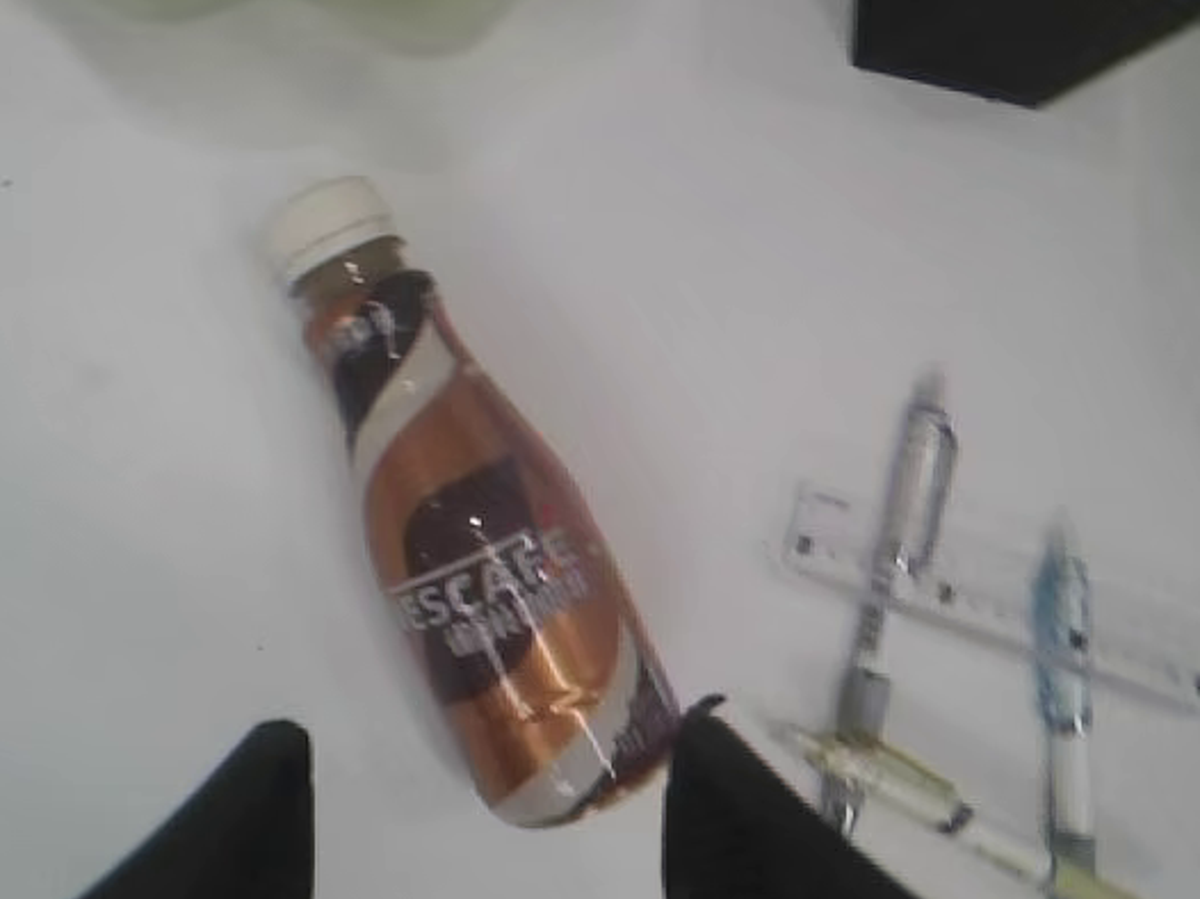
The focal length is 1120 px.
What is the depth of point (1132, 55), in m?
0.323
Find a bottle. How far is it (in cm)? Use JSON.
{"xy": [498, 573], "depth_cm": 26.2}
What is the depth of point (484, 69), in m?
0.323
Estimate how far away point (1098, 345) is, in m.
0.369
